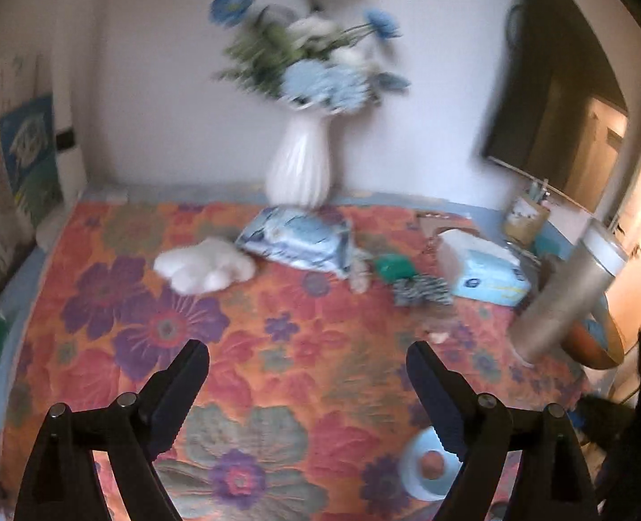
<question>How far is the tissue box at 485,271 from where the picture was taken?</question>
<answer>Approximately 30.3 cm.</answer>
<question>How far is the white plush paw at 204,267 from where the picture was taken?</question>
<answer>Approximately 23.0 cm.</answer>
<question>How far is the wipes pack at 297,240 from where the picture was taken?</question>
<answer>Approximately 29.4 cm.</answer>
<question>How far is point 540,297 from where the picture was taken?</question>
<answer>Approximately 25.7 cm.</answer>
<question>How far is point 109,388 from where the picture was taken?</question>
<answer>Approximately 15.5 cm.</answer>
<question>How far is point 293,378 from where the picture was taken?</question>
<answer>Approximately 21.2 cm.</answer>
